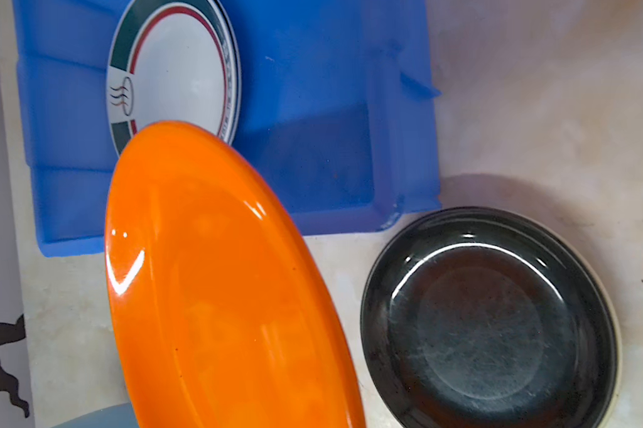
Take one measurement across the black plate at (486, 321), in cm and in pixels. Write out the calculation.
True size ≈ 15.6 cm
Edge pixels: (387, 405), (591, 274)
Apparent size = √((591 − 387)² + (405 − 274)²) = 242 px
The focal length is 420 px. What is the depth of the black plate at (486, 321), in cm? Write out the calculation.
Distance = focal length × true size / apparent size = 420 × 15.6 / 242 = 27.1 cm
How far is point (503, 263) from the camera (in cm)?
25.2
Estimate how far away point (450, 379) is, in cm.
28.2
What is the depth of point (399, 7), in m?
0.19
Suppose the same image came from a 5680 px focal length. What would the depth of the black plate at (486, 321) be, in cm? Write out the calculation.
Distance = focal length × true size / apparent size = 5680 × 15.6 / 242 = 366.1 cm
